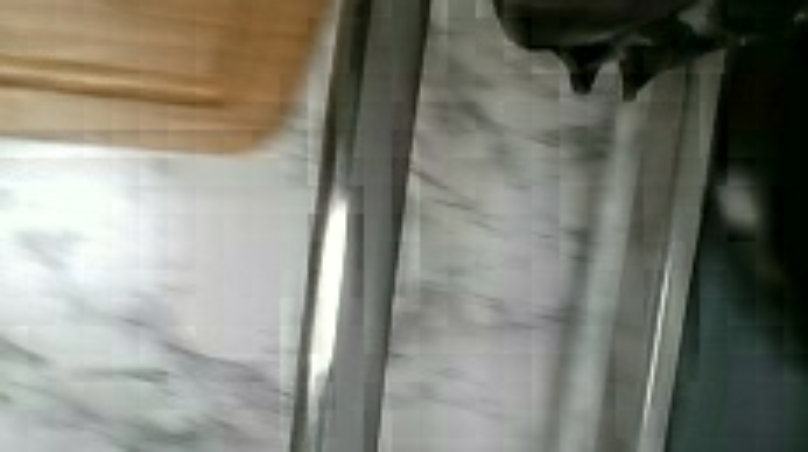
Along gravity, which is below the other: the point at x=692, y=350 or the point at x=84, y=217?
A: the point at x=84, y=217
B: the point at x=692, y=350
A
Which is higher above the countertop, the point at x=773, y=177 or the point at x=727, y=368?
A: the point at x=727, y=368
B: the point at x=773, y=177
B
